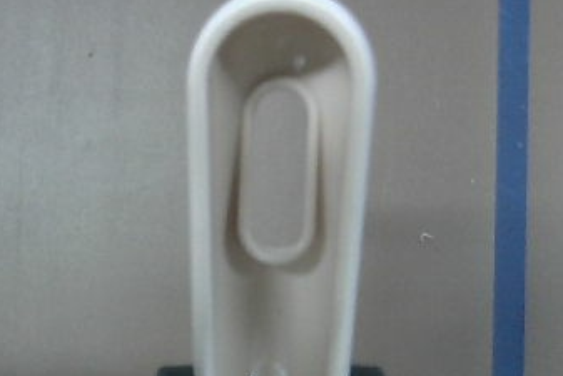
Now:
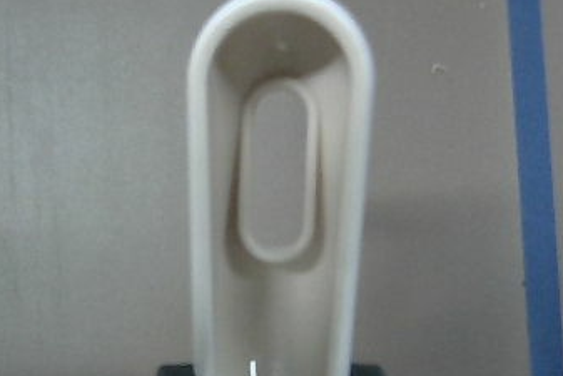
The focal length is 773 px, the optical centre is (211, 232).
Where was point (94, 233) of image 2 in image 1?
[91, 362]
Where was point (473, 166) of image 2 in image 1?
[456, 330]
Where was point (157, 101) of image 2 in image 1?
[161, 240]
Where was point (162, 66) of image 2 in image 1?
[168, 206]
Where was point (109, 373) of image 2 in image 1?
out of view
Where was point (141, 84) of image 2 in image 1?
[146, 222]
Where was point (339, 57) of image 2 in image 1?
moved
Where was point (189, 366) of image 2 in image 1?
on the gripper
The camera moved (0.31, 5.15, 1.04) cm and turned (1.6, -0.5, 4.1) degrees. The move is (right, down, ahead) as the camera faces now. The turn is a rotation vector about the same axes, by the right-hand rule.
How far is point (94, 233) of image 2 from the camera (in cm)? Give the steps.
Same point in image 1: (91, 362)
Lens distortion: small
Without the rotation = (91, 362) rotated by (-1.6, 0.5, -4.1) degrees = (108, 392)
Parallax in y = 392 - 233 = 159 px
Pixels from centre = 392 - 232 = 160 px
Depth = (focal length * move down - pixels from centre * move ahead) / parallax = (773 * 5.15 - 160 * 1.04) / 159 = (3980.95 - 166.4) / 159 = 3814.55 / 159 = 24.0 cm
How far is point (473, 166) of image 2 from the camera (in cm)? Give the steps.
Same point in image 1: (456, 330)
Lens distortion: small
Without the rotation = (456, 330) rotated by (-1.6, 0.5, -4.1) degrees = (472, 334)
Parallax in y = 334 - 166 = 168 px
Pixels from centre = 334 - 232 = 102 px
Depth = (focal length * move down - pixels from centre * move ahead) / parallax = (773 * 5.15 - 102 * 1.04) / 168 = (3980.95 - 106.08) / 168 = 3874.87 / 168 = 23.1 cm
